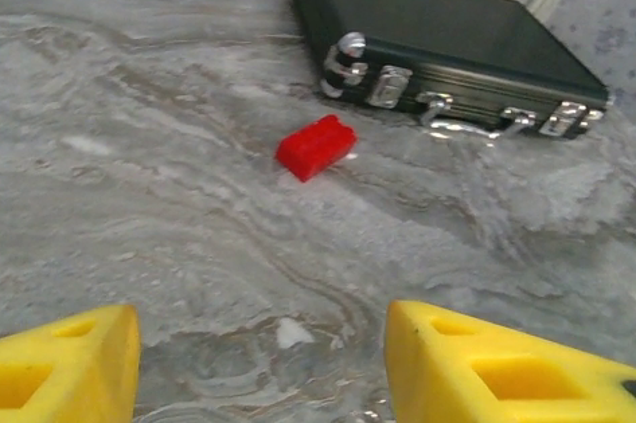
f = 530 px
1. After applying np.flipud to the image, which would appear lower, the metal tag at (394, 78) or the red block at (319, 145)?
A: the red block
B: the metal tag
B
2. When laying out callouts, which side of the red block at (319, 145), right or left, is nearer the gripper?
A: right
B: left
B
